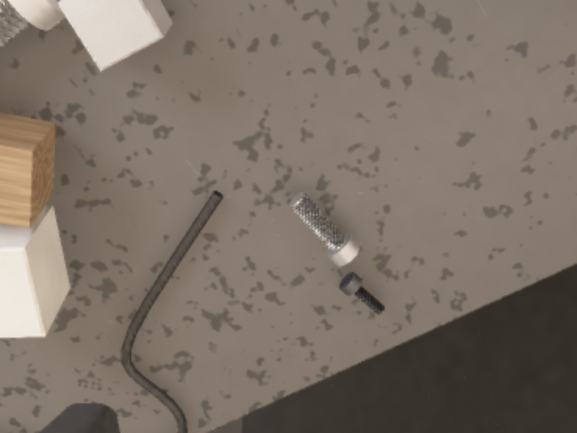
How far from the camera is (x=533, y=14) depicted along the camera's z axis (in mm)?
337

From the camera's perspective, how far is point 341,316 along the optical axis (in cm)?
40.5

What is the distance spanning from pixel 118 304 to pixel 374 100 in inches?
6.70

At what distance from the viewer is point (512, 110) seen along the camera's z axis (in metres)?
0.356

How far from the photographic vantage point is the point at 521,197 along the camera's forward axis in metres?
0.375

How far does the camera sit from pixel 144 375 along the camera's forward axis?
42.2 centimetres

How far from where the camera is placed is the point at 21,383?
42.5 cm

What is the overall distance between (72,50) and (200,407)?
207 millimetres

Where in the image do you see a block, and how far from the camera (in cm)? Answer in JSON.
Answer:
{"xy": [116, 14], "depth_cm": 30.9}

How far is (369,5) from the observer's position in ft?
1.103

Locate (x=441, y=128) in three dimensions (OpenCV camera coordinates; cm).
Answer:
(7.2, -4.1, 36.0)

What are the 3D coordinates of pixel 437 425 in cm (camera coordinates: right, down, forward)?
(15.2, 21.5, 76.9)

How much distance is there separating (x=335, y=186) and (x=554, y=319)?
0.525 m

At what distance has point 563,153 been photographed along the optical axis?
1.197 ft
